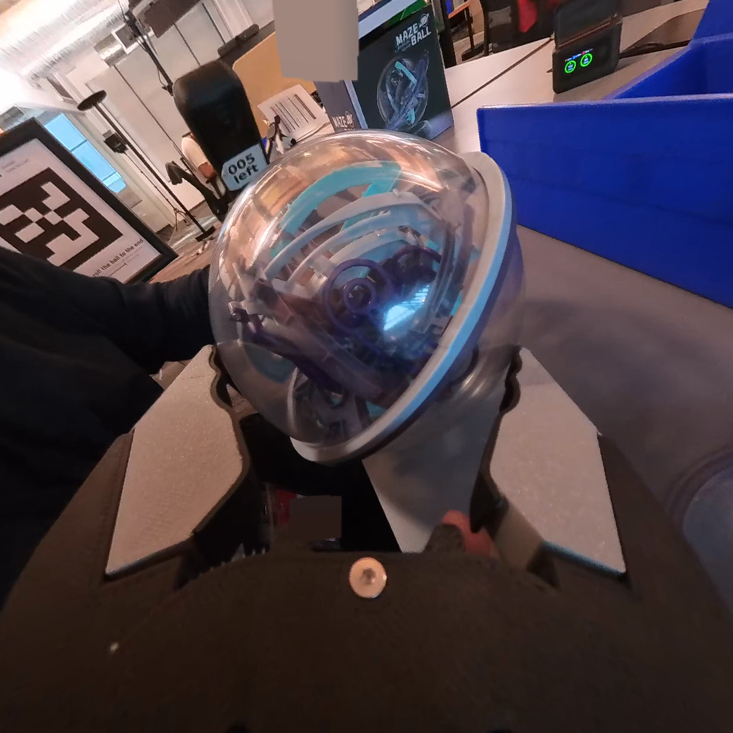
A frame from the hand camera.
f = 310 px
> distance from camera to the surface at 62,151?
Around 58.8 centimetres
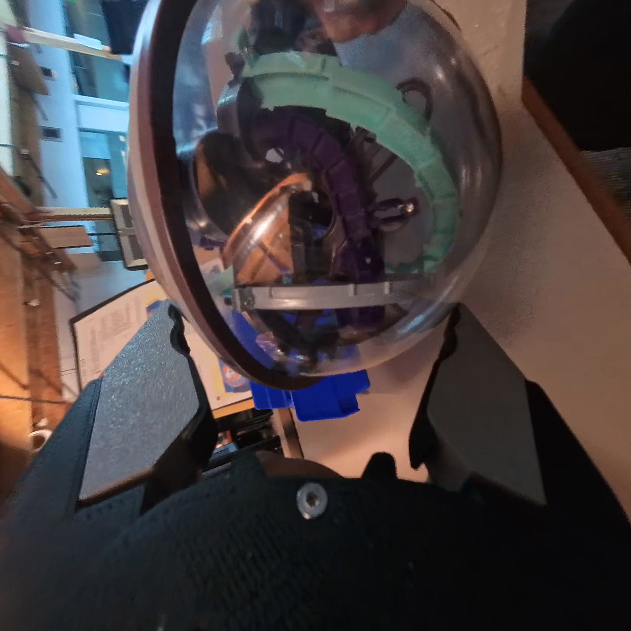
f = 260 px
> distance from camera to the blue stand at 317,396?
Around 27.6 centimetres
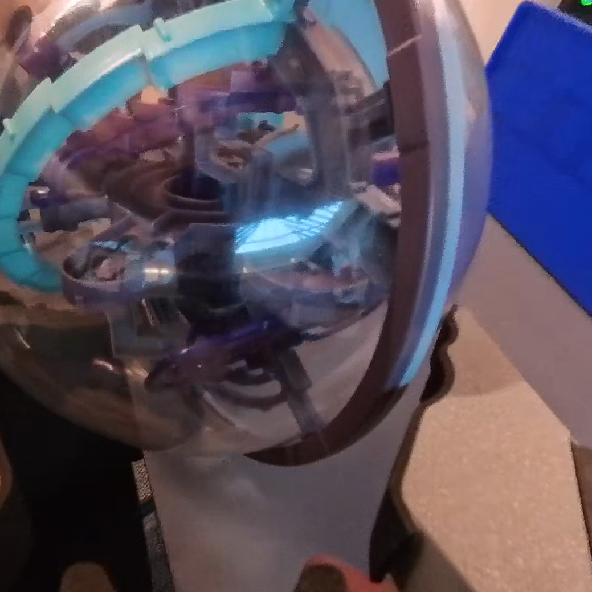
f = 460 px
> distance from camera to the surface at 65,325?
Around 9.3 centimetres
